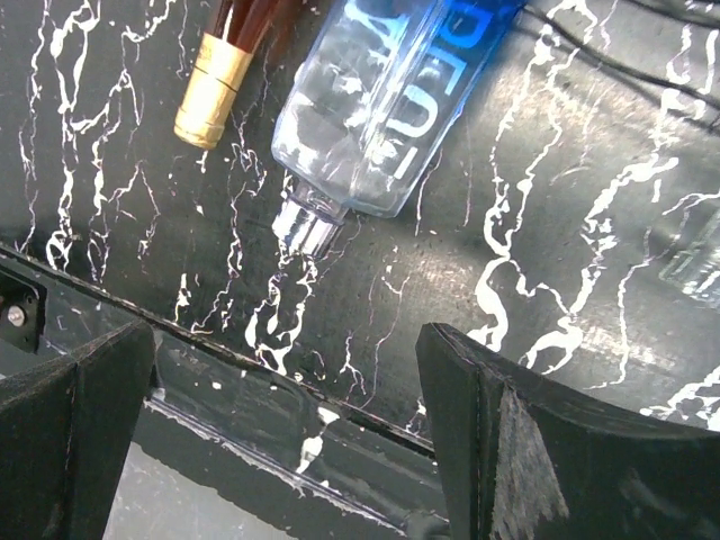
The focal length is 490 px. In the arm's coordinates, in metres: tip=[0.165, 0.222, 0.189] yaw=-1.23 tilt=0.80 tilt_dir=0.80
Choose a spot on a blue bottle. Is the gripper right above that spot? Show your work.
Blue bottle: at (388, 106)
Where the gripper would land: (410, 257)
Gap right in the picture ≈ 0.003 m
Gap up in the picture ≈ 0.081 m
Picture right, in the arm's axes = (cos(yaw), sin(yaw)) = (cos(-1.23), sin(-1.23)) = (0.334, -0.942)
Picture up, in the arm's axes = (-sin(yaw), cos(yaw)) = (0.942, 0.334)
Move = gap right × picture right + gap up × picture up = 0.003 × (0.334, -0.942) + 0.081 × (0.942, 0.334) = (0.077, 0.024) m
New position = tip + move = (0.165, 0.222) + (0.077, 0.024) = (0.242, 0.246) m
Distance to move = √(0.077² + 0.024²) = 0.081 m
Lined up (within 0.02 m)? 0.081 ≥ 0.02, so no
